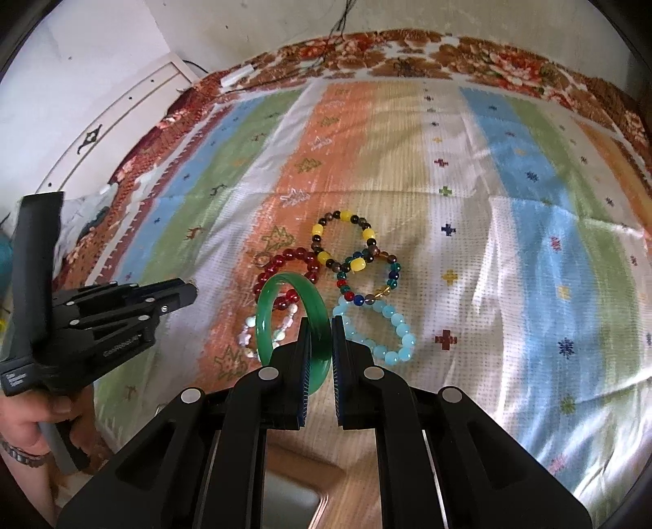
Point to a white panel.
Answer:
[102,134]

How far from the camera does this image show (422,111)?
1.207 feet

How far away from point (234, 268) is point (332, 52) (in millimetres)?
806

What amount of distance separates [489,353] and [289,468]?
0.190 m

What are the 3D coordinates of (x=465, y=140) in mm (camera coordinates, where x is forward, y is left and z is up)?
(304, -215, 192)

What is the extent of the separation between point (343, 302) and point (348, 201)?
129 mm

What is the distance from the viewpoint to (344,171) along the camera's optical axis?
32.2 cm

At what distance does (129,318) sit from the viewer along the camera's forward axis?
0.115m

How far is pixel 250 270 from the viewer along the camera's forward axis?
274 mm

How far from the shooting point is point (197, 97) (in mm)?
729

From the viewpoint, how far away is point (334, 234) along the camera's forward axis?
0.899 ft

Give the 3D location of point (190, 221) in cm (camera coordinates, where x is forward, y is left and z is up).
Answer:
(34.6, 20.9, 7.0)

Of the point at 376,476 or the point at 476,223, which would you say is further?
the point at 476,223

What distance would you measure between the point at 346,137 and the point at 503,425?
1.389ft

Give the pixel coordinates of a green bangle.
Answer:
[285,313]

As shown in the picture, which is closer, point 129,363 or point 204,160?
point 129,363

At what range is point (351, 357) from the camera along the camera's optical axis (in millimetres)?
86

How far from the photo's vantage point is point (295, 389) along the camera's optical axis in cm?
7.0

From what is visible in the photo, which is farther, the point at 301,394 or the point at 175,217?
the point at 175,217

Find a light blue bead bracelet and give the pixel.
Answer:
(381, 332)
